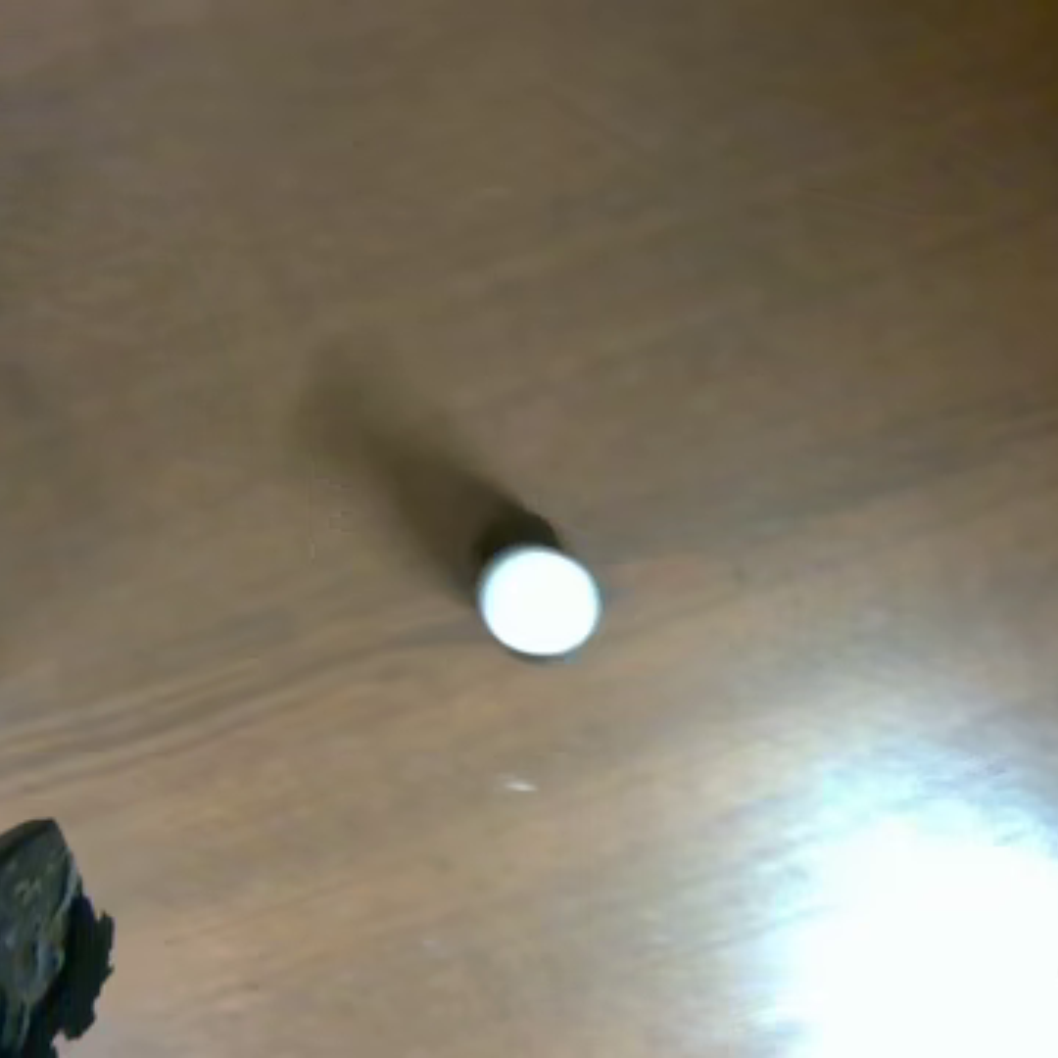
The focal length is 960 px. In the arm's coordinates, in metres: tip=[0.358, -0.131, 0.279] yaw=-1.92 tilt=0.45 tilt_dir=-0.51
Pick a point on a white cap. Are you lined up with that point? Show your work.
White cap: at (536, 592)
Going straight down, the gripper lands at: (481, 626)
Error right in the picture ≈ 0.013 m
Error up in the picture ≈ 0.020 m
Picture right, in the arm's axes = (cos(yaw), sin(yaw)) = (cos(-1.92), sin(-1.92)) = (-0.342, -0.940)
Picture up, in the arm's axes = (-sin(yaw), cos(yaw)) = (0.940, -0.342)
Move = error right * picture right + error up * picture up = 0.013 * (-0.342, -0.940) + 0.020 * (0.940, -0.342) = (0.014, -0.019) m
Goal = tip + move = (0.358, -0.131) + (0.014, -0.019) = (0.372, -0.150) m
Distance to move = sqrt(0.014^2 + (-0.019)^2) = 0.024 m
Lined up (within 0.02 m)? 0.024 >= 0.02, so no
